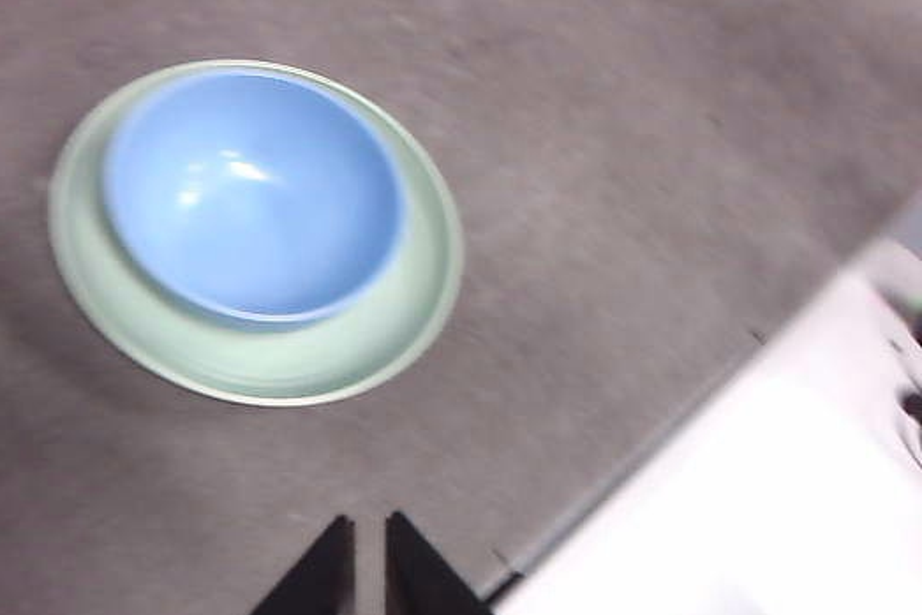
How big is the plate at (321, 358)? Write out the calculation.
True span ≈ 20.9 cm
Opposite edges: (50, 233), (461, 233)
Span in the image = 461 − 50 = 411 px
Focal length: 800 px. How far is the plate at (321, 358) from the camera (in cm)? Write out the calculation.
Depth = focal length × true span ÷ span in the image = 800 × 20.9 ÷ 411 = 40.7 cm
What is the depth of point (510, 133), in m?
0.496
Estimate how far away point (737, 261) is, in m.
0.498
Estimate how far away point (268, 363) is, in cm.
39.2
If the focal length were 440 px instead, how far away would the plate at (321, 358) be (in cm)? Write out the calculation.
Depth = focal length × true span ÷ span in the image = 440 × 20.9 ÷ 411 = 22.4 cm
